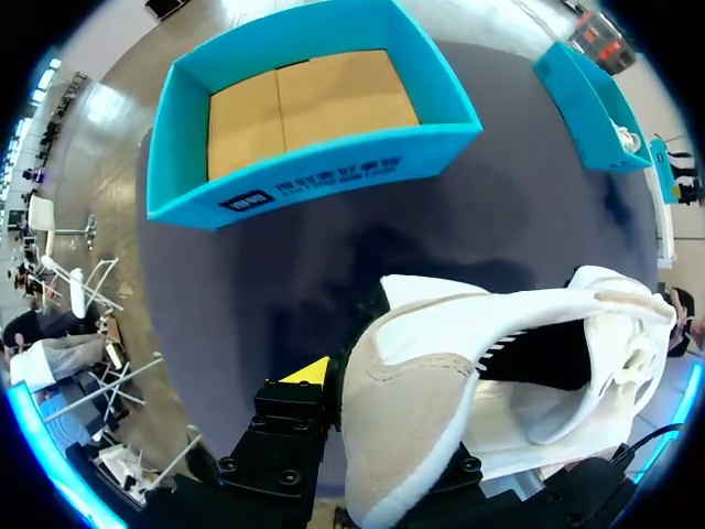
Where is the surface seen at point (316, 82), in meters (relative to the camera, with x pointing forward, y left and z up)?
(0.301, 0.059, 0.321)

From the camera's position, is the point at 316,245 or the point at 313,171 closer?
the point at 313,171

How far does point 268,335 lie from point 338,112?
0.36 meters

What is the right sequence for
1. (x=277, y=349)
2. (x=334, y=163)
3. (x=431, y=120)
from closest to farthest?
(x=334, y=163)
(x=431, y=120)
(x=277, y=349)

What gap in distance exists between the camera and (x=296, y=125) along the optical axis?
1.012 feet

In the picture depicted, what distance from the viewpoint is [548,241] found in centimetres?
30.3

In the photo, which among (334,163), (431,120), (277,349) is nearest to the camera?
(334,163)

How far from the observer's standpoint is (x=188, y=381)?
13.83 inches

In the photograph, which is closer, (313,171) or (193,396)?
(313,171)

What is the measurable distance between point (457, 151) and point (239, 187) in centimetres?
24.0

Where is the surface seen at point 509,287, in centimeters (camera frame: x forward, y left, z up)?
(31.2, -25.4, -2.8)

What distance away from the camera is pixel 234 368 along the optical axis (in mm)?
342

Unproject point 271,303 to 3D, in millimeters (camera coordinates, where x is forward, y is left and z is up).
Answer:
(330, 118, -51)

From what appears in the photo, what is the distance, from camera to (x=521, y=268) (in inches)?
12.16

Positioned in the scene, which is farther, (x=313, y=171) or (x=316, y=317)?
(x=316, y=317)

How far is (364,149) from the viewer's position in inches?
7.41

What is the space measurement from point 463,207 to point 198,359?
1.714ft

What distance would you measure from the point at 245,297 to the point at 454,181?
363 millimetres

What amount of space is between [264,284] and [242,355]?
0.13 metres

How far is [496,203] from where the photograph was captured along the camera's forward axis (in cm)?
30.6

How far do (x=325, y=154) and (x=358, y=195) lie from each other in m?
0.14

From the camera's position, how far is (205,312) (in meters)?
0.34

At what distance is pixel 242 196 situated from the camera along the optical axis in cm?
23.1
